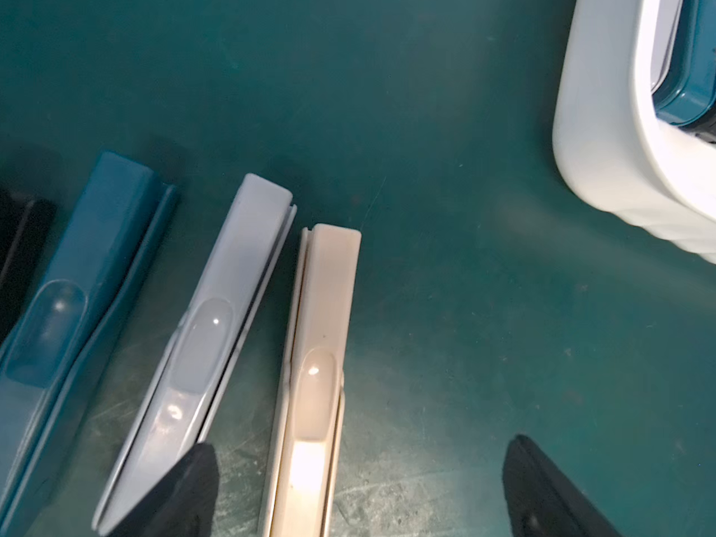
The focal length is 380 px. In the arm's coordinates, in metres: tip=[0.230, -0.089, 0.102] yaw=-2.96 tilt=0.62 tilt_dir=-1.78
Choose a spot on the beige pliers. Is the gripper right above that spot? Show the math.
Beige pliers: at (321, 365)
Going straight down, the gripper lands at: (323, 372)
Gap right in the picture ≈ -0.001 m
Gap up in the picture ≈ 0.002 m
Picture right, in the arm's axes = (cos(yaw), sin(yaw)) = (cos(-2.96), sin(-2.96)) = (-0.984, -0.181)
Picture up, in the arm's axes = (-sin(yaw), cos(yaw)) = (0.181, -0.984)
Move = gap right × picture right + gap up × picture up = -0.001 × (-0.984, -0.181) + 0.002 × (0.181, -0.984) = (0.001, -0.002) m
Goal = tip + move = (0.230, -0.089) + (0.001, -0.002) = (0.231, -0.091) m
Length of the move = √(0.001² + (-0.002)²) = 0.002 m
Lined up (within 0.02 m)? 0.002 < 0.02, so yes
